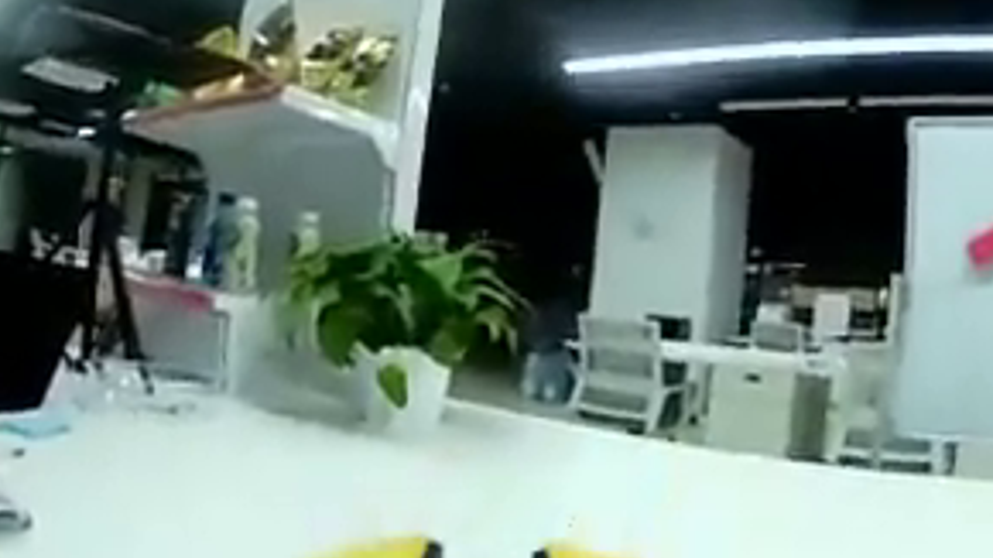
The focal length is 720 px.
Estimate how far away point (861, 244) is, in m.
5.274
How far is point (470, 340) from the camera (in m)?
1.103
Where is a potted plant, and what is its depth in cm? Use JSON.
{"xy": [398, 306], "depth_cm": 99.9}
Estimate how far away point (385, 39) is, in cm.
145.9
